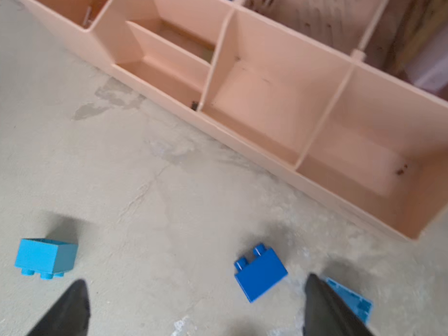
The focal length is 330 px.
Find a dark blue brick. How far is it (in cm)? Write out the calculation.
Pixel: (259, 273)
Endpoints: (239, 285), (278, 256)
Size in the image = sqrt((278 - 239)^2 + (285 - 256)^2) = 49 px
Actual size: about 3.2 cm
Distance = focal length * actual size / size in the image = 330 * 3.2 / 49 = 21.6 cm
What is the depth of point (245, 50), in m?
0.248
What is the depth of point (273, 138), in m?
0.243
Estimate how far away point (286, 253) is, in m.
0.251
